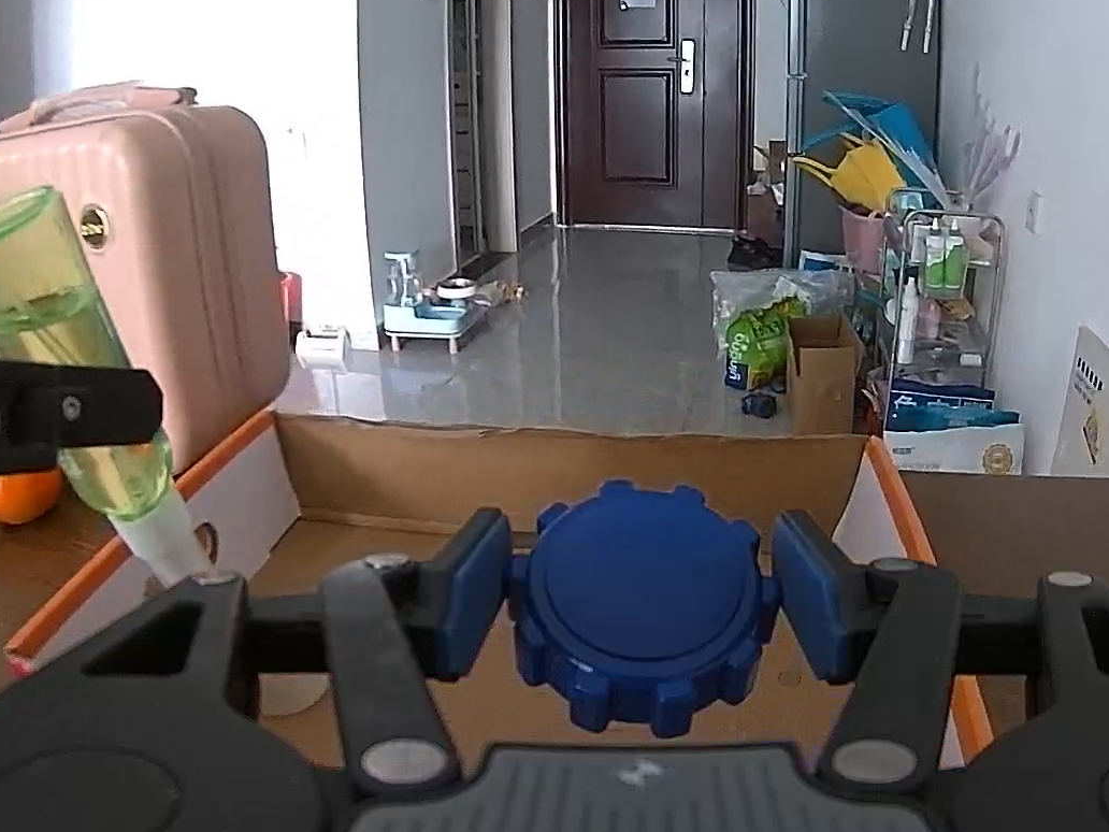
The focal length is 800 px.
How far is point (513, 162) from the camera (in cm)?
404.3
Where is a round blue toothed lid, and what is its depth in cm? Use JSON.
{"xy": [647, 622], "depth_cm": 11.2}
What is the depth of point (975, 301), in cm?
181.6
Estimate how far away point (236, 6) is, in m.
2.510
